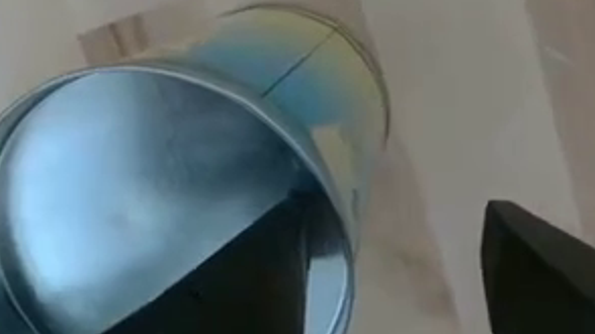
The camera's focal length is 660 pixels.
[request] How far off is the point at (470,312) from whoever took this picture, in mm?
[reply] The depth is 210 mm.
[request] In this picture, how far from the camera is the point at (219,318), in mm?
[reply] 68 mm or so.
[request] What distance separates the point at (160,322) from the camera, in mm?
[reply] 67 mm, roughly.
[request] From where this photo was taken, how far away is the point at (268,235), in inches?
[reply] I'd say 3.6 in.
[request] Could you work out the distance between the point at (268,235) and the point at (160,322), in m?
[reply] Best guess: 0.026 m.
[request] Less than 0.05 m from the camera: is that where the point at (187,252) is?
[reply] no
